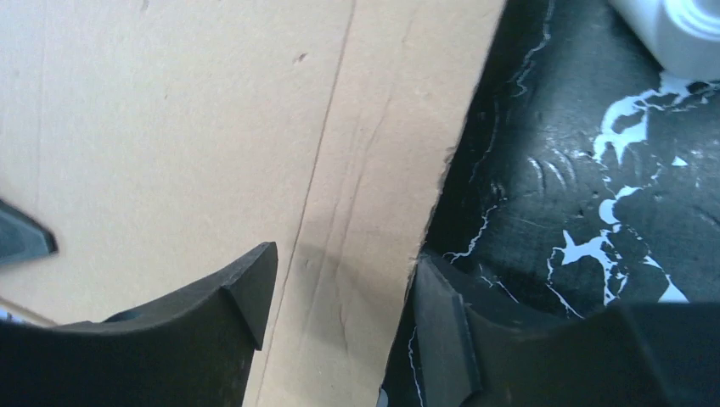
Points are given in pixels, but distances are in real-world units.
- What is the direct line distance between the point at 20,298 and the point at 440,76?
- Approx. 33.5 centimeters
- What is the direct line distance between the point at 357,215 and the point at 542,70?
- Approx. 10.5 centimeters
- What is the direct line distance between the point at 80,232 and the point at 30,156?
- Approx. 6.3 centimeters
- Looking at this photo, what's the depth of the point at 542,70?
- Approx. 16.1 centimeters
